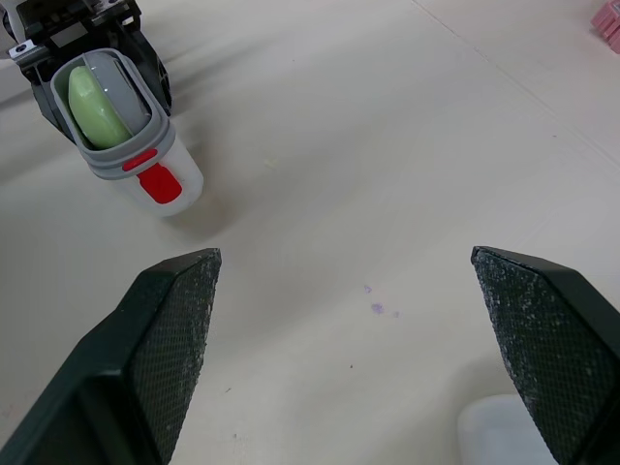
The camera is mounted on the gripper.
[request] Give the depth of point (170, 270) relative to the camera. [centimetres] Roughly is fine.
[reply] Approx. 7 centimetres
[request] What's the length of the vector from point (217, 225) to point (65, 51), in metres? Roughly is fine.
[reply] Approx. 0.13 metres
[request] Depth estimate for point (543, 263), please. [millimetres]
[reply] Approx. 80 millimetres
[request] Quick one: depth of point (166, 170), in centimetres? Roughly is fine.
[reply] Approx. 19 centimetres
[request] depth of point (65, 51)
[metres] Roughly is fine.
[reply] Approx. 0.21 metres
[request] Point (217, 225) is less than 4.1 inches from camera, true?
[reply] No
